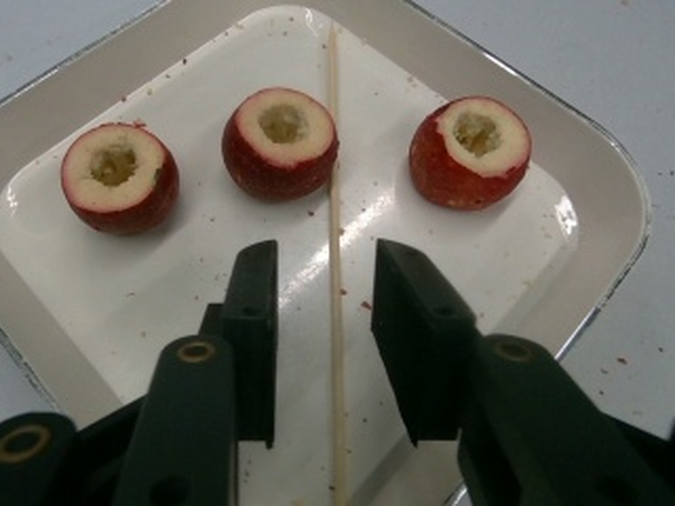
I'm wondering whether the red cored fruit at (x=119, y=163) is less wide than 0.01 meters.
no
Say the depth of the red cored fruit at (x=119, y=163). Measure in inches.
4.9
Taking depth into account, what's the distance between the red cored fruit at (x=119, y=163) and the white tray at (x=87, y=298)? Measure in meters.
0.037
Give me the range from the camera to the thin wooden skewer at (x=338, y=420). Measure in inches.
4.3
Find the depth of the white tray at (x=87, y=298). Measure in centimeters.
12.1
